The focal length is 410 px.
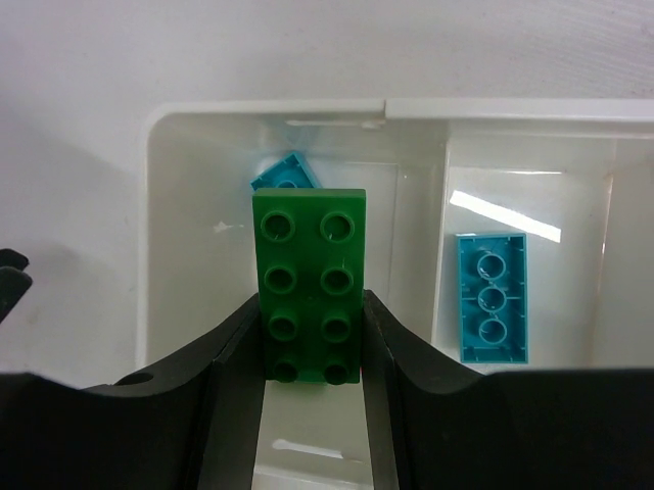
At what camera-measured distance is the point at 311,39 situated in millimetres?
230

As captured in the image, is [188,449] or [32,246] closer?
[188,449]

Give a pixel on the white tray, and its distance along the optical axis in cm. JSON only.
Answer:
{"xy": [153, 204], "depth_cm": 15.9}

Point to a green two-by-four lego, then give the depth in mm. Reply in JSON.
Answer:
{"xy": [310, 281], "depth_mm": 119}

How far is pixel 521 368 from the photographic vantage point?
0.211m

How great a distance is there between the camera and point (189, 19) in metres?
0.242

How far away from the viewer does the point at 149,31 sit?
248 millimetres

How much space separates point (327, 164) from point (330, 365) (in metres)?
0.135

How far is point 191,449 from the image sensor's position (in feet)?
0.212

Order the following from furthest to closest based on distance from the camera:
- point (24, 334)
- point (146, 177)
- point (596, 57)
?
point (24, 334)
point (596, 57)
point (146, 177)

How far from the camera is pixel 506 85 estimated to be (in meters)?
0.213

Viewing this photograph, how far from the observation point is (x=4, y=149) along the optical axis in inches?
10.85

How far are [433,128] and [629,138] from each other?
0.072 metres

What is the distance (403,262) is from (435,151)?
0.214 ft

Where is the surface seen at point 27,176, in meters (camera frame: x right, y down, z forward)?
(-0.207, -0.049, 0.274)

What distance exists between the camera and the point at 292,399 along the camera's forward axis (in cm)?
25.2

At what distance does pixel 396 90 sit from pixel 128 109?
0.553 ft

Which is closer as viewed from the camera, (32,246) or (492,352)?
(492,352)

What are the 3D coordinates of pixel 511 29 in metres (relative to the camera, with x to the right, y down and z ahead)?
(0.096, -0.115, 0.210)

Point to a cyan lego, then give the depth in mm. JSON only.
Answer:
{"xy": [284, 170], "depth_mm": 222}
